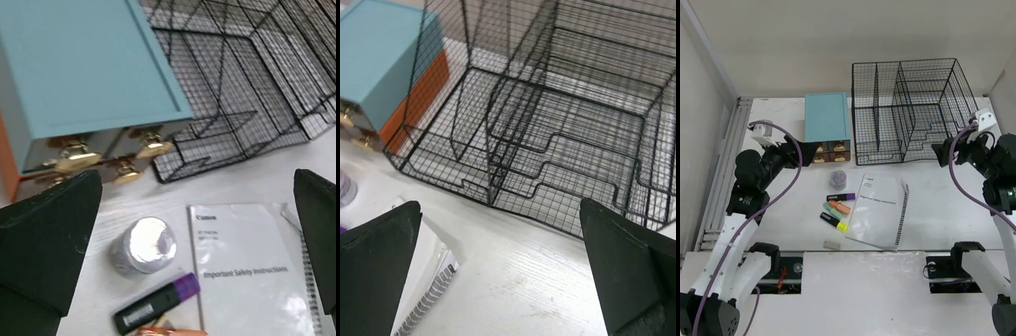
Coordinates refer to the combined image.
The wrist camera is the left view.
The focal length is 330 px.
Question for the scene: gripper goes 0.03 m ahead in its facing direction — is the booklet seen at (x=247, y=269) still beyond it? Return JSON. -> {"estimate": true}
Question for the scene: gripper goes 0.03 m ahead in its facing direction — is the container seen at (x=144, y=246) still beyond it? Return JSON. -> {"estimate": true}
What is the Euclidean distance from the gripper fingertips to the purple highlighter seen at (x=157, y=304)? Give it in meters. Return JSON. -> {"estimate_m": 0.274}
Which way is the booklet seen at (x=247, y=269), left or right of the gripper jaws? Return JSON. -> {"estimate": "right"}
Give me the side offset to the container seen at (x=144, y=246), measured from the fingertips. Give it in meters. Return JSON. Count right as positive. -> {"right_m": -0.062}
